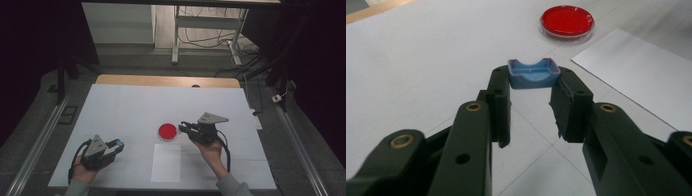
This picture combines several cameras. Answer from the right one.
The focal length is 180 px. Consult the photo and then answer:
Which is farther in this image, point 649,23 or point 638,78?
point 649,23

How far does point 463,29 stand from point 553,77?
0.745 ft

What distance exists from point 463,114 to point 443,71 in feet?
0.577

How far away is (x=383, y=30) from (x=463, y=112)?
316 millimetres

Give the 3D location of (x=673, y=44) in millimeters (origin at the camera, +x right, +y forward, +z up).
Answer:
(211, 237, 72)

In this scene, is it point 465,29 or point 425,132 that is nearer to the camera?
point 425,132

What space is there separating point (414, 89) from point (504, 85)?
16.8cm

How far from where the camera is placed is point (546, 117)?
181 mm

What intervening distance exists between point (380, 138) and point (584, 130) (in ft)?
0.629

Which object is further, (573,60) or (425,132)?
(573,60)

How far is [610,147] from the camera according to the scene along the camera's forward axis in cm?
6.1

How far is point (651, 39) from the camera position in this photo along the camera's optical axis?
0.806 feet

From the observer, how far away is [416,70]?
0.230 m

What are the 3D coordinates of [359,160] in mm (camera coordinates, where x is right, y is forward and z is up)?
(-146, 161, -58)

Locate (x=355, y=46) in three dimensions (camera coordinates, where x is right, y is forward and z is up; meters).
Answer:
(-0.247, 0.266, 0.078)

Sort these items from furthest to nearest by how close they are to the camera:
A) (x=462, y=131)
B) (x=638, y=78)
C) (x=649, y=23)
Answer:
1. (x=649, y=23)
2. (x=638, y=78)
3. (x=462, y=131)

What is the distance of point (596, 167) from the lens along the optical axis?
7.3cm

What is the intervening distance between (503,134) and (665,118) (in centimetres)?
17.7

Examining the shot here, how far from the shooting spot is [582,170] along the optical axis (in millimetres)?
149

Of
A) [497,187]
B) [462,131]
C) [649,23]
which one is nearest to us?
[462,131]

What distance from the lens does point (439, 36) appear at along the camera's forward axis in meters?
0.272

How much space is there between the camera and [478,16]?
0.302 meters

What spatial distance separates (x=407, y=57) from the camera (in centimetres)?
24.6
